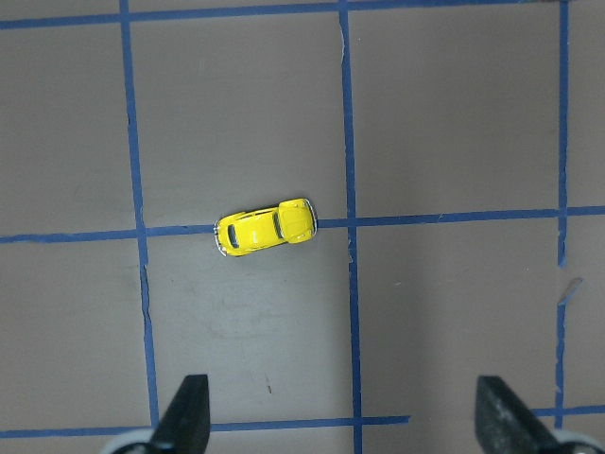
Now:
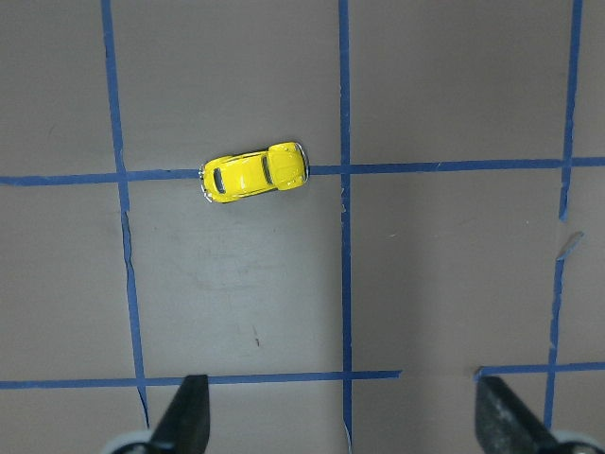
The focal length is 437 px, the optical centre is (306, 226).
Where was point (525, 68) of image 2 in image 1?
[518, 126]
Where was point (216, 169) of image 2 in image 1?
[230, 225]
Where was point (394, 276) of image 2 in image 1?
[401, 323]
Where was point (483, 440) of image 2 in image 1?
on the gripper
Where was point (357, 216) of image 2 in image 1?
[364, 266]
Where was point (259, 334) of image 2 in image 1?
[271, 381]
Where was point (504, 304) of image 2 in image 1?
[508, 348]
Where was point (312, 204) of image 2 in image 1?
[320, 256]
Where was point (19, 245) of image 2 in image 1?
[43, 298]
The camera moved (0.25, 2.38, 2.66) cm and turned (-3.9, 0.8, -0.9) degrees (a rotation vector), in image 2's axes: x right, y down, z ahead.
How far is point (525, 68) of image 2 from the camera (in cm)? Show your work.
Match in image 1: (518, 126)
Lens distortion: small
Corrected for the turn = (518, 126) rotated by (3.9, -0.8, 0.9) degrees = (516, 98)
Disparity in y = 98 - 68 = 30 px
Pixels from centre = 98 - 226 = -128 px
Depth = (focal length × move down - pixels from centre × move ahead) / disparity = (437 × 2.38 - (-128) × 2.66) / 30 = (1040.06 - (-340.48)) / 30 = 1380.54 / 30 = 46.0 cm
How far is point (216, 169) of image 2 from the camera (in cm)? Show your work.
Match in image 1: (230, 225)
Lens distortion: small
Corrected for the turn = (230, 225) rotated by (3.9, -0.8, 0.9) degrees = (224, 194)
Disparity in y = 194 - 169 = 25 px
Pixels from centre = 194 - 226 = -32 px
Depth = (focal length × move down - pixels from centre × move ahead) / disparity = (437 × 2.38 - (-32) × 2.66) / 25 = (1040.06 - (-85.12)) / 25 = 1125.18 / 25 = 45.0 cm
